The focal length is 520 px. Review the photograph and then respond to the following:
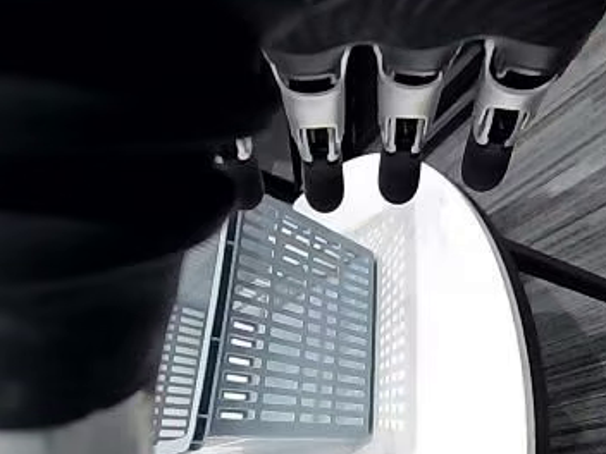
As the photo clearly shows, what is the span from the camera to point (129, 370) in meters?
0.067

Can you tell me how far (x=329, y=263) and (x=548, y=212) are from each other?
1.529 ft

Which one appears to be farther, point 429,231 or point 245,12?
point 429,231

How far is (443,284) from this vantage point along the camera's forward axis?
1.420ft

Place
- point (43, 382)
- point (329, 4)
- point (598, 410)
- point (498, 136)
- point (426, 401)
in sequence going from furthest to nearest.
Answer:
point (598, 410)
point (426, 401)
point (498, 136)
point (329, 4)
point (43, 382)

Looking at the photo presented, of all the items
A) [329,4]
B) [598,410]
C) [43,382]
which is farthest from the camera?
[598,410]

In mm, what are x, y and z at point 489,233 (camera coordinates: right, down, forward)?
(149, 5, 417)

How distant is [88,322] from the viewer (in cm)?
6.1

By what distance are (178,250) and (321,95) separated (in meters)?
0.092

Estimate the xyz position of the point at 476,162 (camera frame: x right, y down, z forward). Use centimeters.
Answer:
(6.5, -2.4, 19.8)

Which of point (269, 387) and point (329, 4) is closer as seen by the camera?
point (329, 4)

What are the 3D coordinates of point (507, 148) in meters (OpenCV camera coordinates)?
(0.072, -0.027, 0.187)

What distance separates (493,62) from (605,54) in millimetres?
842

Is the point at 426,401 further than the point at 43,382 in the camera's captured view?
Yes

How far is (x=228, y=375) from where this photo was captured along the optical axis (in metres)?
0.433

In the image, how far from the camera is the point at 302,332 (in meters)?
0.479

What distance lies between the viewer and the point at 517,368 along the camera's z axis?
345 millimetres

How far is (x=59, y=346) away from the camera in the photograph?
6.0 centimetres

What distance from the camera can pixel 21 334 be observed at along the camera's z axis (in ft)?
0.192

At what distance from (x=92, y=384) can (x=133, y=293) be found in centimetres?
1.2

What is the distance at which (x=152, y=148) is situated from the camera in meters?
0.063

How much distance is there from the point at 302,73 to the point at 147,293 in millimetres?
82

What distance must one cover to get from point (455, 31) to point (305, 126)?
7.5cm
